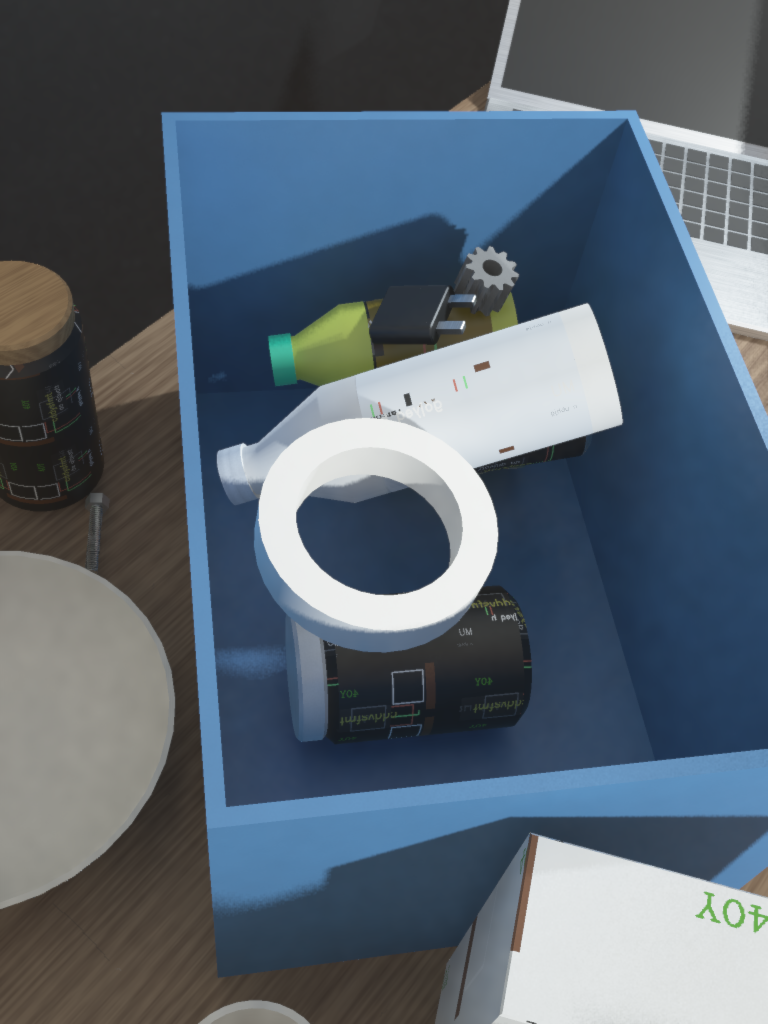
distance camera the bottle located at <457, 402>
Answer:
0.545 meters.
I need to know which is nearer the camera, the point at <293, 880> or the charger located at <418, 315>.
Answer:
The point at <293, 880>.
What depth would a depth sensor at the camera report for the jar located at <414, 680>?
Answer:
0.579 meters.
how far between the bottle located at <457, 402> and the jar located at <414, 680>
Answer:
0.145 meters.
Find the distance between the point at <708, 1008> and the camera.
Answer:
0.378 meters.
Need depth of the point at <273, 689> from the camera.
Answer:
0.644 meters.
